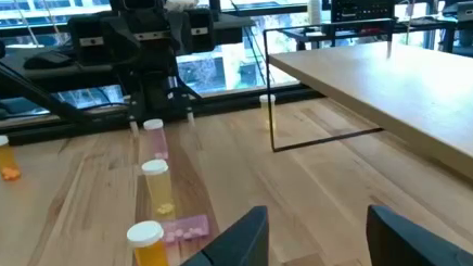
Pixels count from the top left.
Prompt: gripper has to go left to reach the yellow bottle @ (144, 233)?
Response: Yes

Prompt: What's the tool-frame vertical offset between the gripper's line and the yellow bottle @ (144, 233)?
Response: Down 9.5 cm

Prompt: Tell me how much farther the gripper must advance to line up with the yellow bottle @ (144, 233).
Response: 13.9 cm

